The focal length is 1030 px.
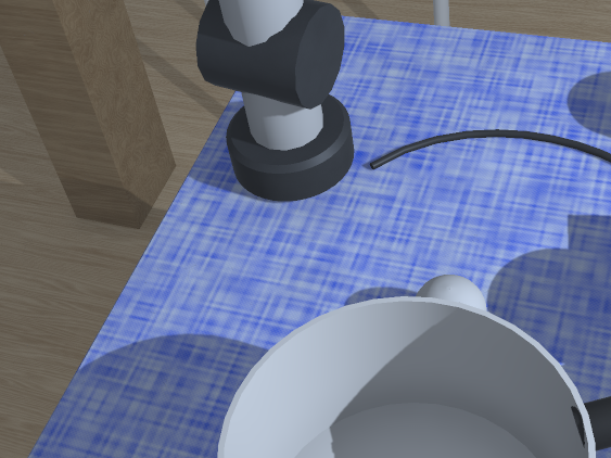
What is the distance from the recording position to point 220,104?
2068mm

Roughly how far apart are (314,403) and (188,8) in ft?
6.11

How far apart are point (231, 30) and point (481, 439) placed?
0.929ft

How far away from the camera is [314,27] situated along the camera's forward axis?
0.63 metres

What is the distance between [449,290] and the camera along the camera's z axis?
1.922 feet

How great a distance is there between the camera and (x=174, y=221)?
0.71m

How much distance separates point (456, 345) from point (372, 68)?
0.32m

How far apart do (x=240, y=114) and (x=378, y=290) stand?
0.17 m

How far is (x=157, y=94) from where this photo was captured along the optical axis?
6.942 feet

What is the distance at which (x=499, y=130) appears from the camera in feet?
2.36

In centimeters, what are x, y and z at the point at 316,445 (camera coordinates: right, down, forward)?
(0.6, 12.1, 57.5)

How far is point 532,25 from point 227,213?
60.57 inches

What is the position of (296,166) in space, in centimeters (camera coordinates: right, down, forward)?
(-0.6, -4.1, 68.3)

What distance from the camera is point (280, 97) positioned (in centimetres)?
64.3

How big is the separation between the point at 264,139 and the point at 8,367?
1.14 metres

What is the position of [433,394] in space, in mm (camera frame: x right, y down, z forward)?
(72, 93, 576)

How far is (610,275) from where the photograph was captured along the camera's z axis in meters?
0.63

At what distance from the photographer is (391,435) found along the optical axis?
57.2cm
